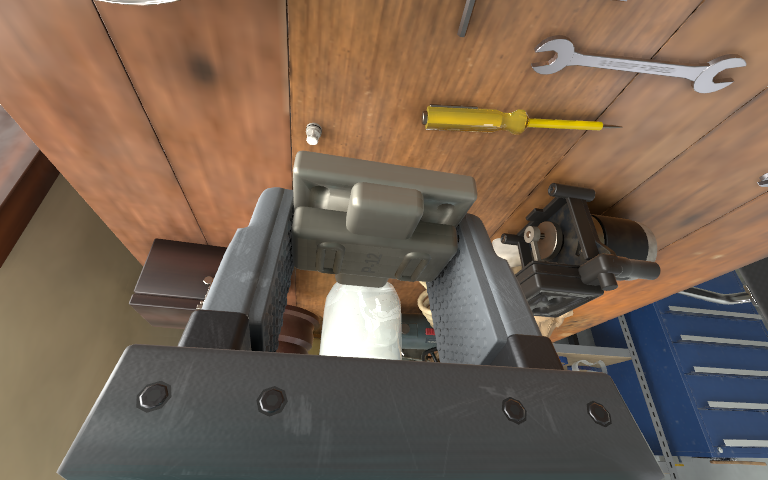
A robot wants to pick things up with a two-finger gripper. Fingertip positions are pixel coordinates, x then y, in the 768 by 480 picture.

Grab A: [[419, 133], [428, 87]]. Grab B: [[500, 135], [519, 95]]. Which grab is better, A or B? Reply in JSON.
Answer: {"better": "B", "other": "off_balance"}

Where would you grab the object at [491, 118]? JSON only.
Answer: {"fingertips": [[509, 138], [530, 93]]}

